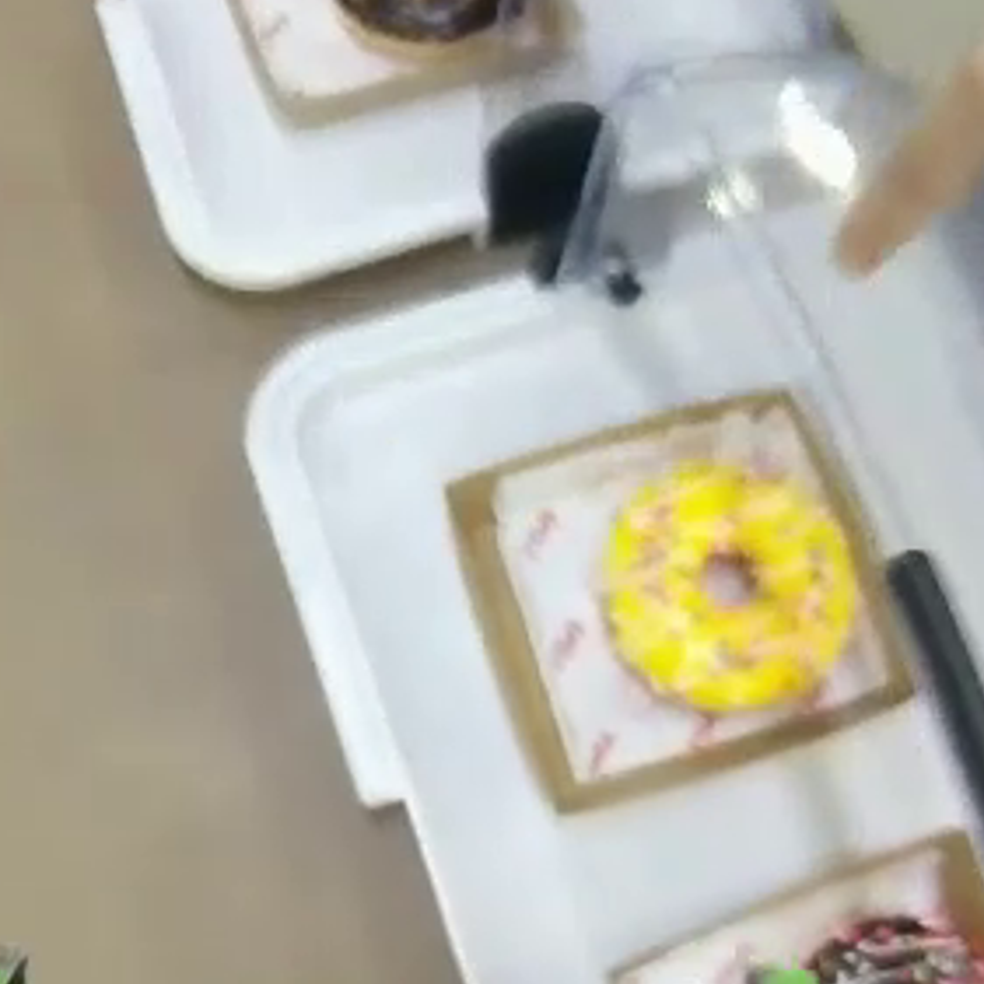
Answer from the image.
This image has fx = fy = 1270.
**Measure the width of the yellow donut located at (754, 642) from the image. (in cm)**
About 9.4 cm

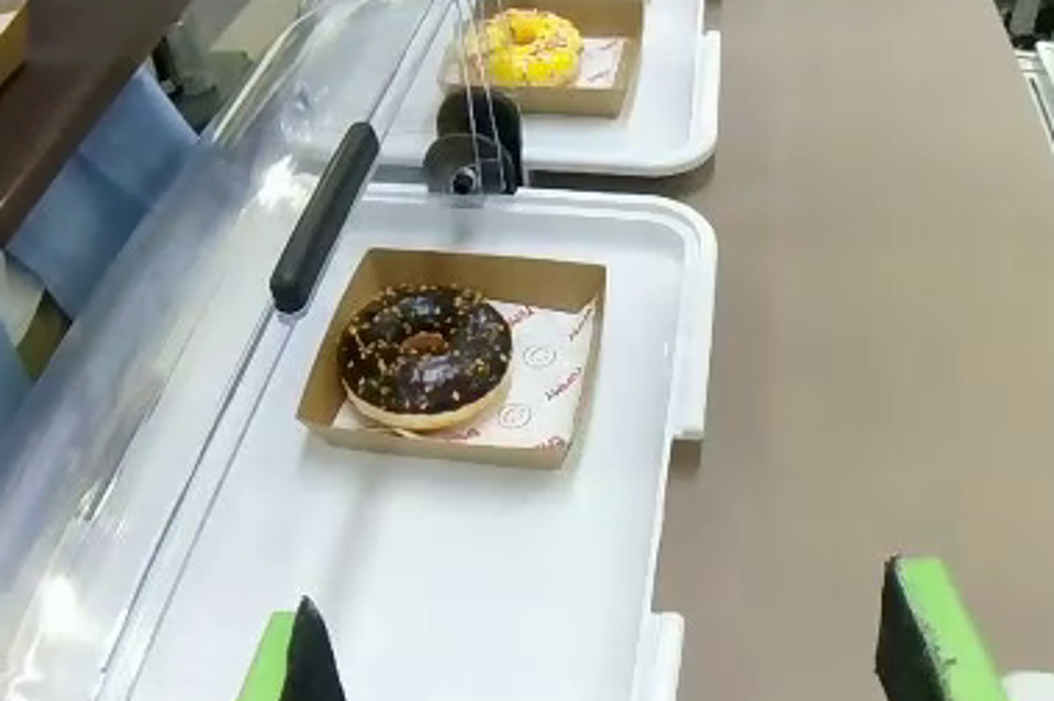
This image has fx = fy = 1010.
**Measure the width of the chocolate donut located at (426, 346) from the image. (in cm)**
About 9.6 cm

